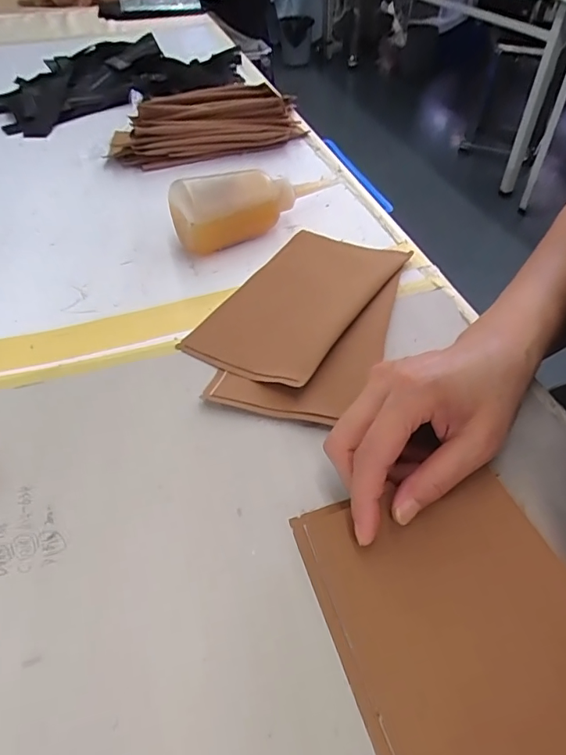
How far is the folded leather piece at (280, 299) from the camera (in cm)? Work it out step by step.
Edges: (178, 347), (410, 252)
True span ≈ 20.5 cm
Span in pixels = √((410 - 178)² + (347 - 252)²) = 251 px
Focal length ≈ 480 px
Distance from the camera = focal length · true span / span in pixels = 480 · 20.5 / 251 = 39.2 cm
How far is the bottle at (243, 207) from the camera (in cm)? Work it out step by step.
Edges: (169, 211), (303, 193)
True span ≈ 13.0 cm
Span in pixels = √((303 - 169)² + (211 - 193)²) = 135 px
Distance from the camera = focal length · true span / span in pixels = 480 · 13.0 / 135 = 46.2 cm
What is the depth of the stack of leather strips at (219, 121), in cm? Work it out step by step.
Edges: (110, 142), (293, 107)
True span ≈ 23.3 cm
Span in pixels = √((293 - 110)² + (142 - 107)²) = 186 px
Distance from the camera = focal length · true span / span in pixels = 480 · 23.3 / 186 = 60.1 cm
